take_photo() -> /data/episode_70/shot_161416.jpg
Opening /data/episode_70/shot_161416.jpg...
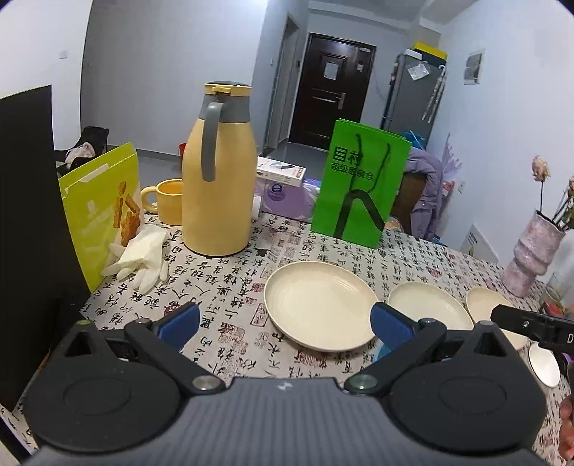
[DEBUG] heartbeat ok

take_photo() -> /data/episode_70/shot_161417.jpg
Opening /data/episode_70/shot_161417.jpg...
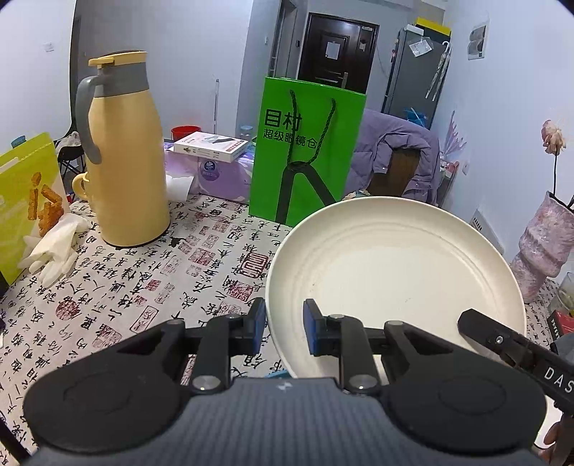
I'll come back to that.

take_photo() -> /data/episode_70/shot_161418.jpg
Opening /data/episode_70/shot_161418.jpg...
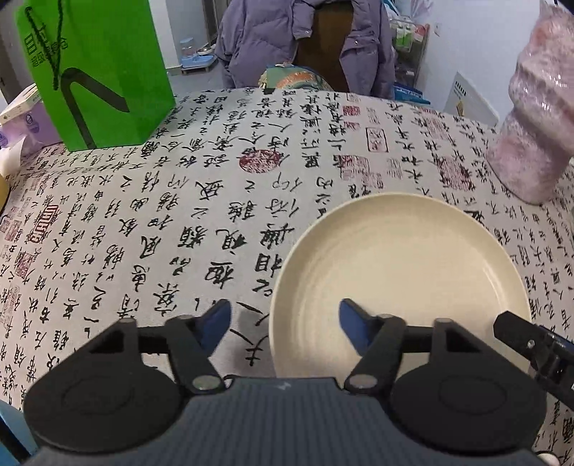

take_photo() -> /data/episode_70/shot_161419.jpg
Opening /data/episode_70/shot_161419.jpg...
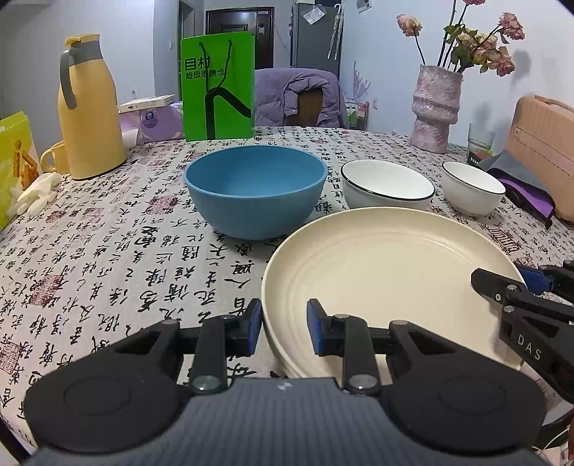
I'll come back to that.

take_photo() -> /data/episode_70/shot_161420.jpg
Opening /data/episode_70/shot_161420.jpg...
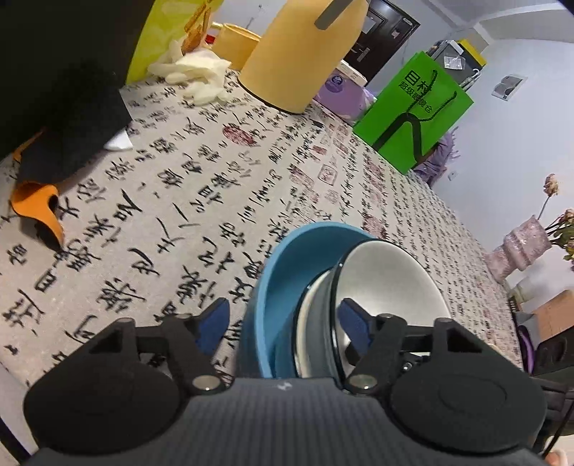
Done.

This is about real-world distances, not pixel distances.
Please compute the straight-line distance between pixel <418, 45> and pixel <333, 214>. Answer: 4.95 m
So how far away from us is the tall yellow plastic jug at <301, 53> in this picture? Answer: 0.35 m
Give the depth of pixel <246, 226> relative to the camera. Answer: 0.22 m
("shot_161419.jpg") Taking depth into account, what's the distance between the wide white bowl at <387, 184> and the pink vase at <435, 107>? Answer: 0.43 m
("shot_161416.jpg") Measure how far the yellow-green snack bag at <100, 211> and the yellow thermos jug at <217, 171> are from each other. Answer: 0.21 m
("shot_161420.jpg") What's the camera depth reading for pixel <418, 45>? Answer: 3.27 m
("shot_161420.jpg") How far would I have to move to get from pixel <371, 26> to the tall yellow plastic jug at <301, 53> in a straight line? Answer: 4.71 m
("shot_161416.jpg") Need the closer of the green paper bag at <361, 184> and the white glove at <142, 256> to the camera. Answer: the white glove
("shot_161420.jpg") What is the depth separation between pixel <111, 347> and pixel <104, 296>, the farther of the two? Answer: 0.05 m
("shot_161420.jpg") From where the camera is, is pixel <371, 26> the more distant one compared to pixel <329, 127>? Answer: yep
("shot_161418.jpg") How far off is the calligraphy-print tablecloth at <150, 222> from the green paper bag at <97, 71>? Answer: 0.20 m
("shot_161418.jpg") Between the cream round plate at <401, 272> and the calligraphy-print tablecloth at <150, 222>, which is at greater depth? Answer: the calligraphy-print tablecloth
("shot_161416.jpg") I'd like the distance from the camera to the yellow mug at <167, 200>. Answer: 0.55 m
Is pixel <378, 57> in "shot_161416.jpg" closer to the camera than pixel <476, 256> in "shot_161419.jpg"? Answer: nope
